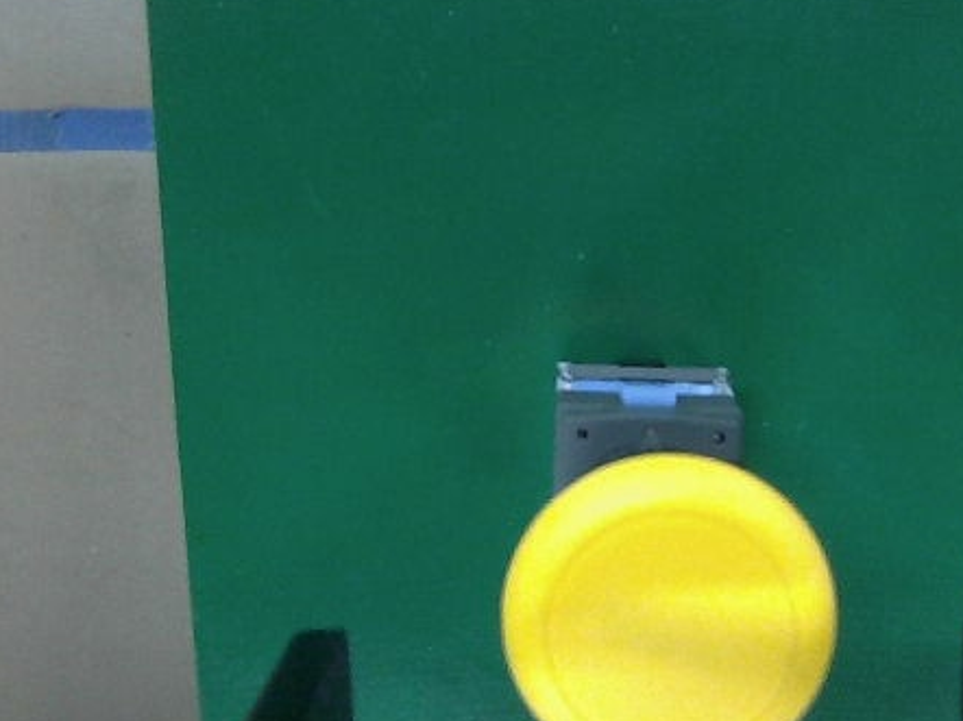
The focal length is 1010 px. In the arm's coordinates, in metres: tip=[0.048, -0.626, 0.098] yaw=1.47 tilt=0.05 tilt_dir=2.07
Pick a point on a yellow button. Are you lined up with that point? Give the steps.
Yellow button: pixel (669, 602)
Going straight down, the gripper lands at: (649, 645)
Offset right in the picture ≈ 0.002 m
Offset up in the picture ≈ 0.013 m
Picture right, in the arm's axes = (cos(yaw), sin(yaw)) = (cos(1.47), sin(1.47)) = (0.101, 0.995)
Picture up, in the arm's axes = (-sin(yaw), cos(yaw)) = (-0.995, 0.101)
Move = offset right · picture right + offset up · picture up = 0.002 · (0.101, 0.995) + 0.013 · (-0.995, 0.101) = (-0.013, 0.003) m
Target = tip + move = (0.048, -0.626) + (-0.013, 0.003) = (0.035, -0.623) m
Length of the move = √((-0.013)² + 0.003²) = 0.013 m
Lined up (within 0.02 m)? 0.013 < 0.02, so yes
